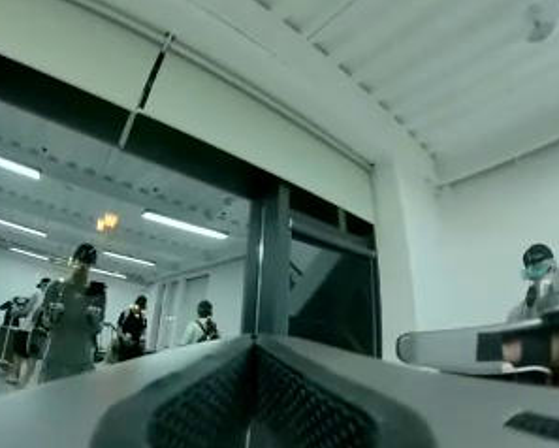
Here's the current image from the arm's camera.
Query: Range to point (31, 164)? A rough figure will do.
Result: 230 centimetres
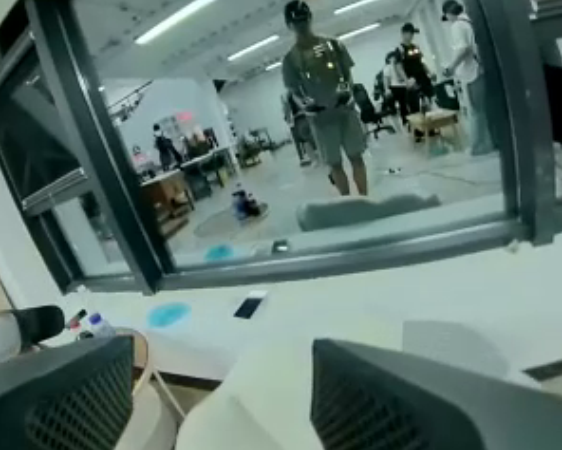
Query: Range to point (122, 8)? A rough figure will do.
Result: 241 centimetres
